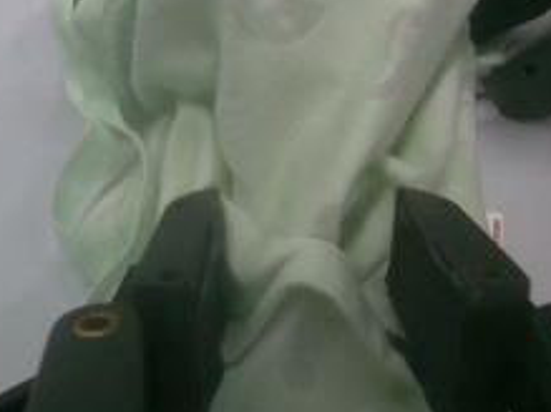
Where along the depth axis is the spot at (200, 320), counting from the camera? 71mm
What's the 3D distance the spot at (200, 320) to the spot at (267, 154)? 31mm
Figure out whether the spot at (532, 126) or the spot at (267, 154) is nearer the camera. the spot at (267, 154)
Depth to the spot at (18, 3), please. 157mm
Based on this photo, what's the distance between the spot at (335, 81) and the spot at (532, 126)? 80mm
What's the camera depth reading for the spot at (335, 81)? 91mm
